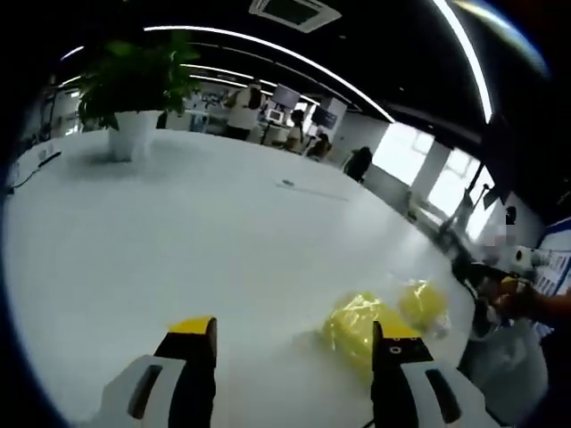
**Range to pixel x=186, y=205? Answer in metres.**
0.261 metres

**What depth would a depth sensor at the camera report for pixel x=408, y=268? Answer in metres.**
0.382 metres

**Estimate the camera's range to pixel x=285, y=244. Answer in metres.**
0.280 metres

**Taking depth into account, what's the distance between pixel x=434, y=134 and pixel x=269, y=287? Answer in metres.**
5.676 metres

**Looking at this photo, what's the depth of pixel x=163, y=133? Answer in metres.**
0.582 metres

